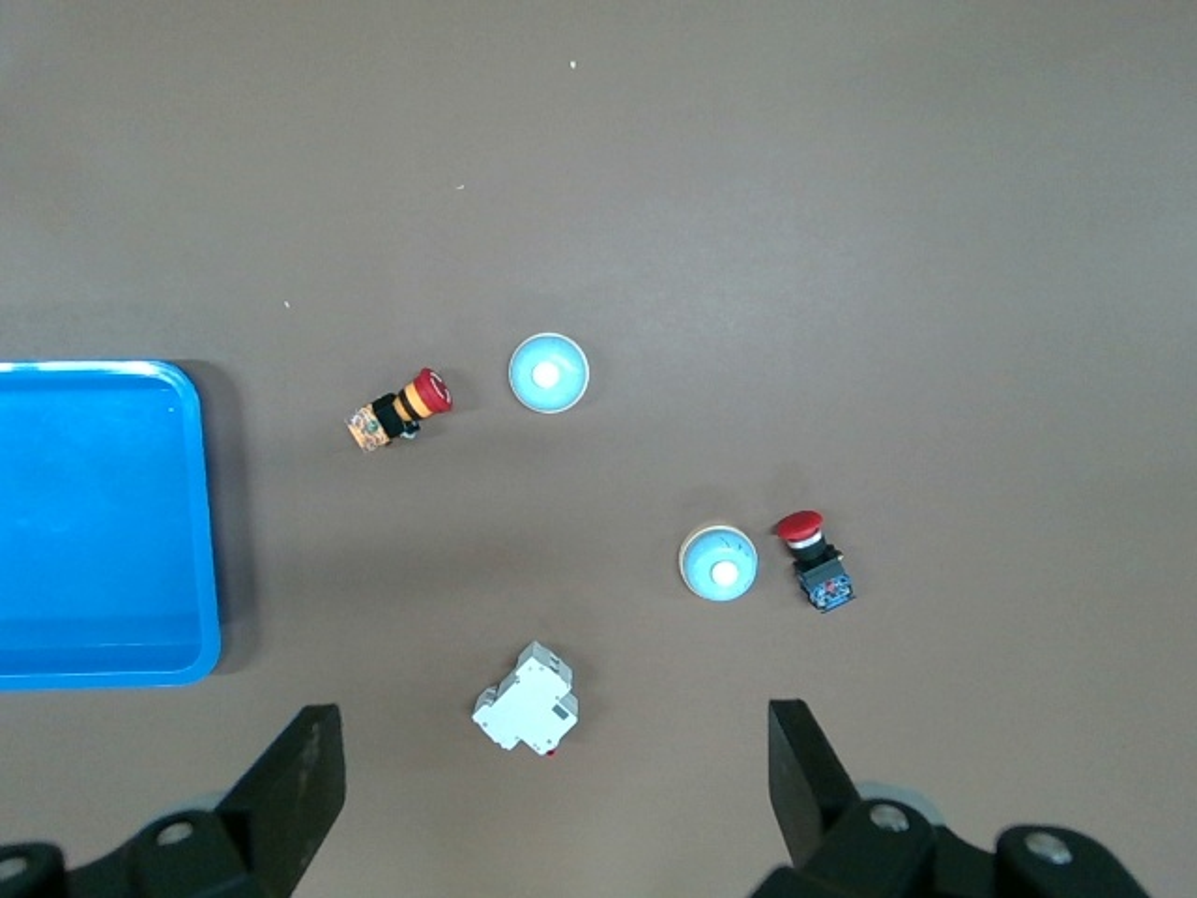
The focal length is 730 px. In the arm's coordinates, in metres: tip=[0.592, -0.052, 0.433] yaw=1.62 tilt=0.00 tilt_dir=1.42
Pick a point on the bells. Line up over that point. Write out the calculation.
Bells: at (547, 373)
Where the gripper would land: (582, 462)
Error right in the image: about -0.025 m
Error up in the image: about 0.073 m
Image right, in the arm's axes = (cos(yaw), sin(yaw)) = (cos(1.62), sin(1.62)) = (-0.049, 0.999)
Image up, in the arm's axes = (-sin(yaw), cos(yaw)) = (-0.999, -0.049)
Move = error right * image right + error up * image up = -0.025 * (-0.049, 0.999) + 0.073 * (-0.999, -0.049) = (-0.072, -0.029) m
New position = tip + move = (0.592, -0.052) + (-0.072, -0.029) = (0.520, -0.081) m
Distance to move = sqrt((-0.072)^2 + (-0.029)^2) = 0.078 m
Lined up to begin with (within 0.02 m)? 0.078 >= 0.02, so no
